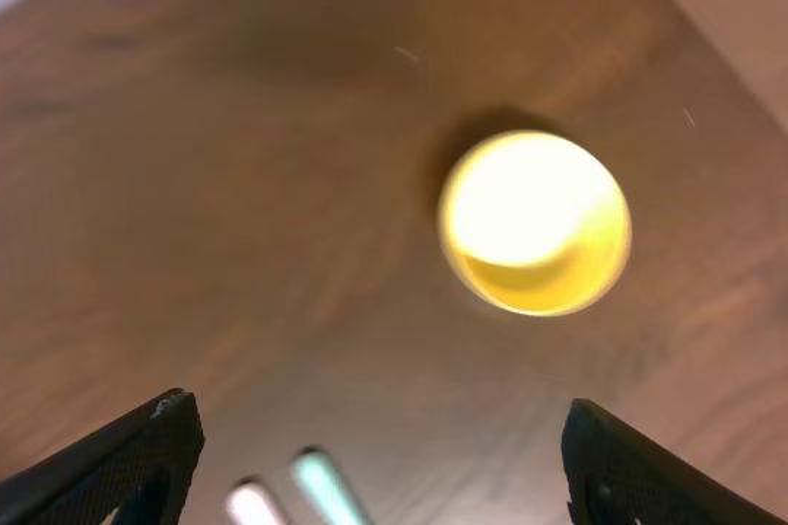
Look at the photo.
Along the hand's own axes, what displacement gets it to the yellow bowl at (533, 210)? 4.6 inches right, 1.7 inches down, 10.5 inches forward.
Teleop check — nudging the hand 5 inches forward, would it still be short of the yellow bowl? Yes.
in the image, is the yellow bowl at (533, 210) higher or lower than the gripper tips Higher.
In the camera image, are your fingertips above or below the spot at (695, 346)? Below.
